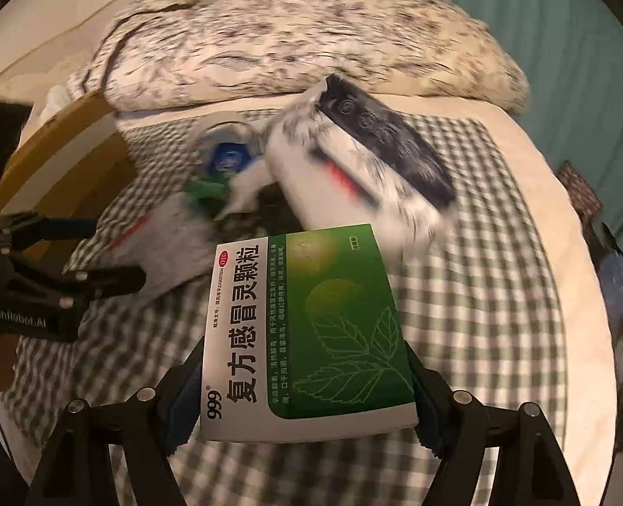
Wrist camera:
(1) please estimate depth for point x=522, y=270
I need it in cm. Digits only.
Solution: 17.9
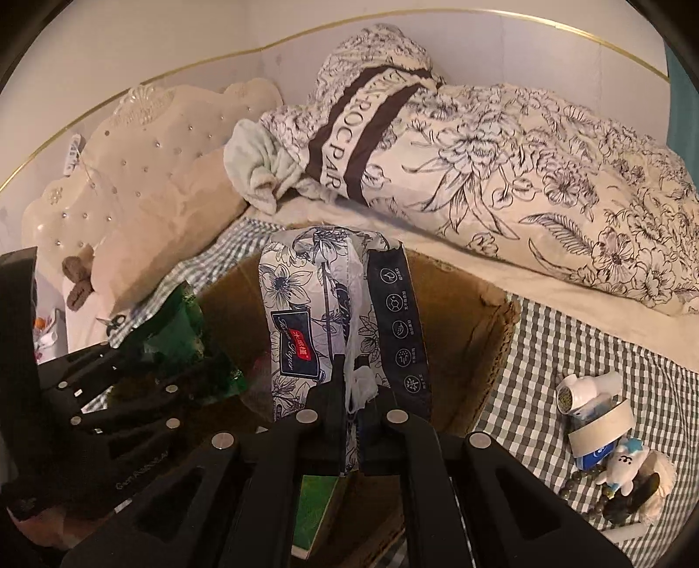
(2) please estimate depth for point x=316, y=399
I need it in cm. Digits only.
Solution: 9.5
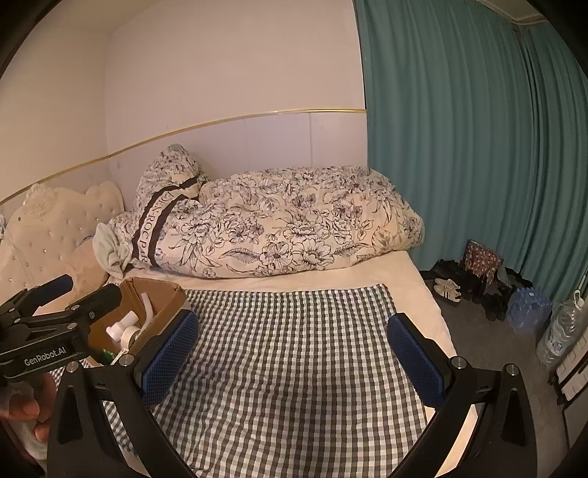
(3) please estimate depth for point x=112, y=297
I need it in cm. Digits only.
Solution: 12.7
